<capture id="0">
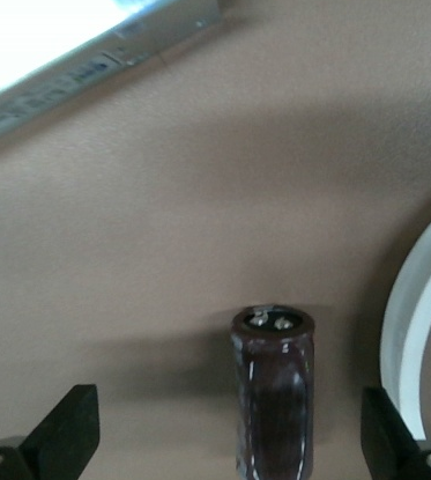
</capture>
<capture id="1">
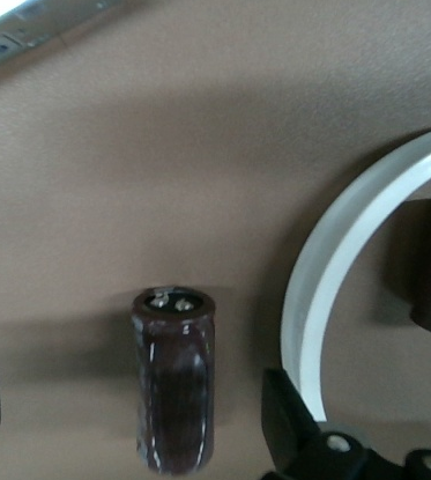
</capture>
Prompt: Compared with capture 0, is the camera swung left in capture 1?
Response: No

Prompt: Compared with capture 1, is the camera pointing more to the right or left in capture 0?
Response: Left

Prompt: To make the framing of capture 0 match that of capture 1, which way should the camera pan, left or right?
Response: Right

